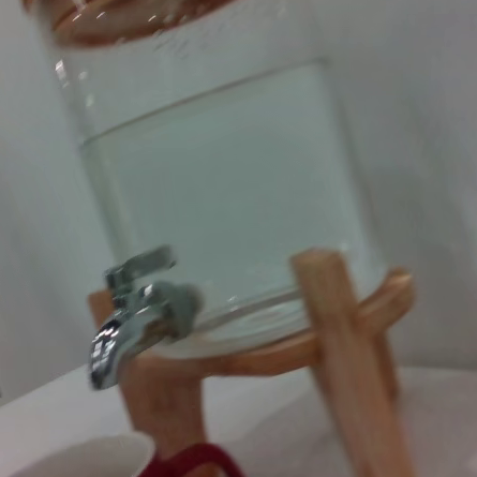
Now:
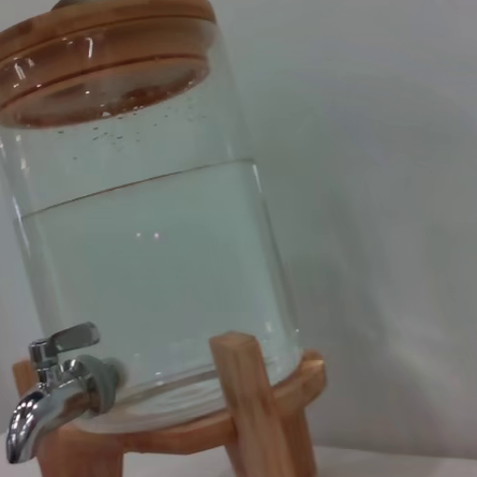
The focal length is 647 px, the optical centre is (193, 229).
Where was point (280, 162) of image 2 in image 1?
[352, 70]
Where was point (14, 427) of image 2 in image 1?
[95, 355]
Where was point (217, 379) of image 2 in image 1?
[295, 301]
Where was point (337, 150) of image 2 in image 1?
[417, 51]
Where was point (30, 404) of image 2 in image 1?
[110, 331]
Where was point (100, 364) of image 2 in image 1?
[176, 290]
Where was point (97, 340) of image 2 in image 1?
[173, 262]
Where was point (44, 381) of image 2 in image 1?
[122, 307]
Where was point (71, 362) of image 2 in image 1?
[146, 289]
